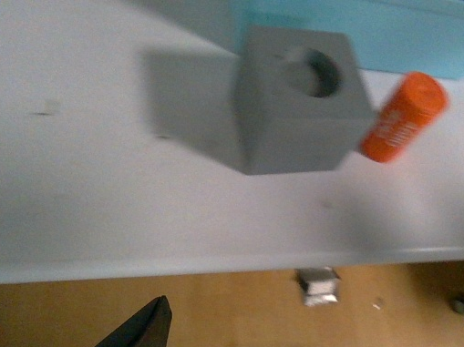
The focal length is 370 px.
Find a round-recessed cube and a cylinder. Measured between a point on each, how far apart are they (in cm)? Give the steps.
Round-recessed cube: at (296, 110), depth ≈ 25.7 cm
Cylinder: at (403, 117), depth ≈ 30.8 cm
Gap in the image plane ≈ 9.4 cm
Depth gap = 30.8 − 25.7 = 5.1 cm
Distance = √(gap in the image plane² + depth gap²) = √(9.4² + 5.1²) = 10.7 cm
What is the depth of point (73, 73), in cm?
31.0
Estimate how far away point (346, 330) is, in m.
1.023
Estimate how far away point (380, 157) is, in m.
0.358
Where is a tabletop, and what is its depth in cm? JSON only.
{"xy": [97, 183], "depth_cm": 28.1}
